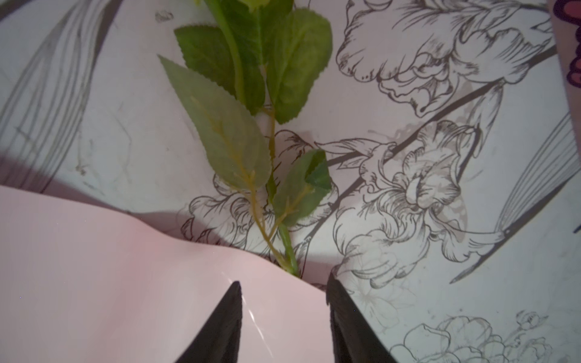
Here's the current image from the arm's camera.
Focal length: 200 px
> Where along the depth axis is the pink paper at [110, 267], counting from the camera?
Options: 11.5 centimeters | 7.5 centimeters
11.5 centimeters
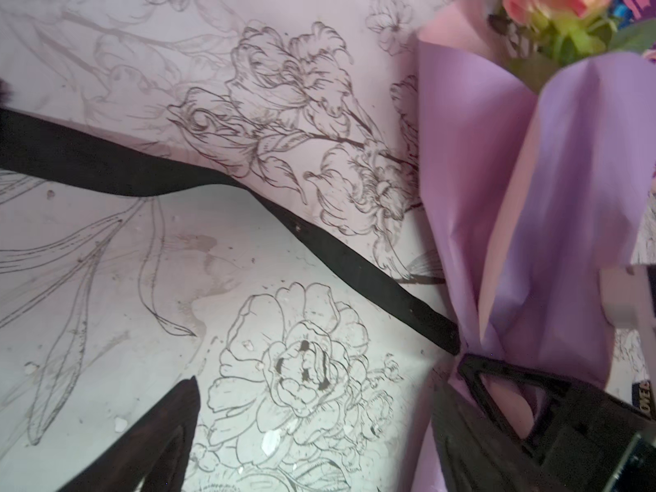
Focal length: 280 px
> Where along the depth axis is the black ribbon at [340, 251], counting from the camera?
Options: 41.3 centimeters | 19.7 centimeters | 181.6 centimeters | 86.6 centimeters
19.7 centimeters
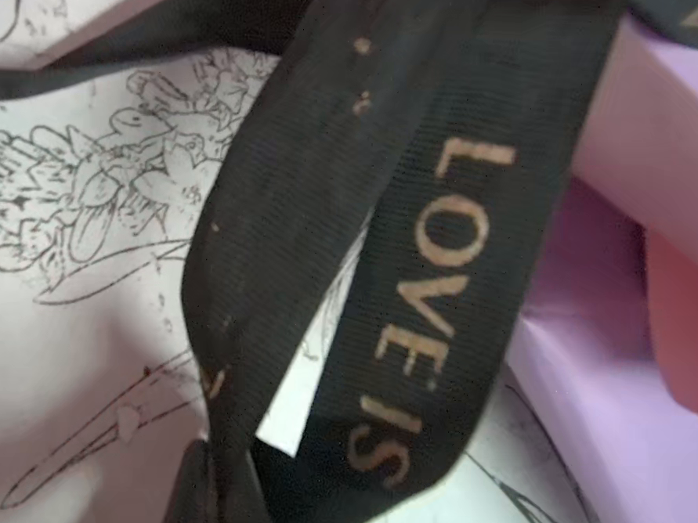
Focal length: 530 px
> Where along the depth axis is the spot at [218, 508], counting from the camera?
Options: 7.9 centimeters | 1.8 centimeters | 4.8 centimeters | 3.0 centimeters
7.9 centimeters
